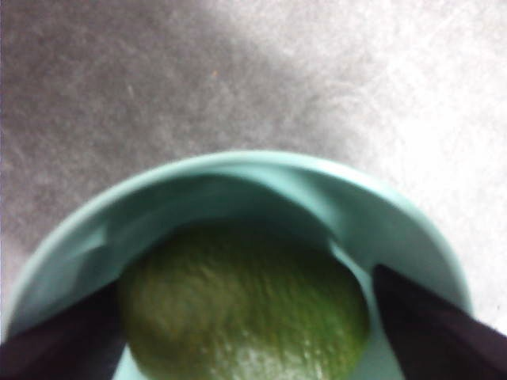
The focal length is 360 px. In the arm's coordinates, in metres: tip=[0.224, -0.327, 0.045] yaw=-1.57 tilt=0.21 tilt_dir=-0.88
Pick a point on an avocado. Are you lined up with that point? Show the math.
Avocado: at (241, 304)
Spot straight below the gripper: (262, 276)
Error right in the picture ≈ -0.010 m
Error up in the picture ≈ 0.007 m (measured parallel to the ground, though from here the point appears below the landing spot)
Picture right, in the arm's axes = (cos(yaw), sin(yaw)) = (cos(-1.57), sin(-1.57)) = (0.001, -1.000)
Picture up, in the arm's axes = (-sin(yaw), cos(yaw)) = (1.000, 0.001)
Move = error right · picture right + error up · picture up = -0.010 · (0.001, -1.000) + 0.007 · (1.000, 0.001) = (0.007, 0.010) m
Target = tip + move = (0.224, -0.327) + (0.007, 0.010) = (0.231, -0.317) m
Length of the move = √(0.007² + 0.010²) = 0.012 m
Lined up (within 0.02 m)? 0.012 < 0.02, so yes
